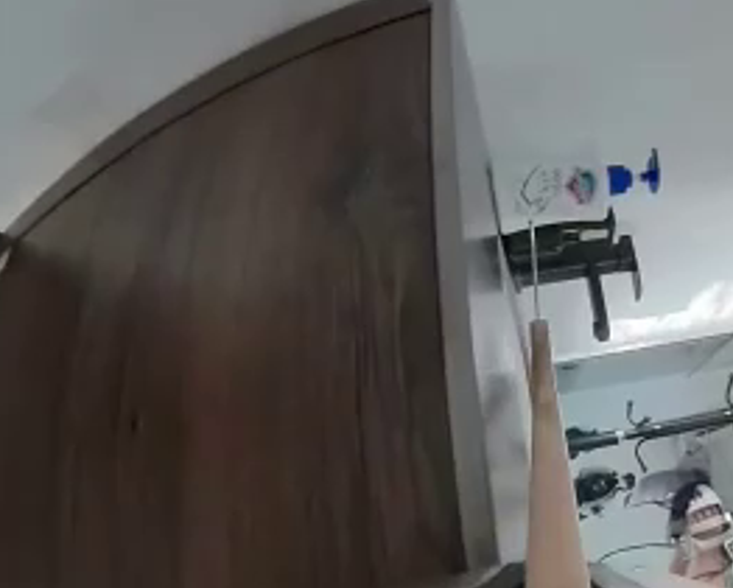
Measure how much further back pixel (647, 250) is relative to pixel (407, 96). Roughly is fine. I'd say 39 cm.
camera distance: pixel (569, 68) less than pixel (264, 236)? nope
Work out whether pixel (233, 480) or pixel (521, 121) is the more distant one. Pixel (521, 121), by depth.
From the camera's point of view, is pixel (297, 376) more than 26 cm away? nope
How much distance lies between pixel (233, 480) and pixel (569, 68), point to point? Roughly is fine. Roughly 41 cm.
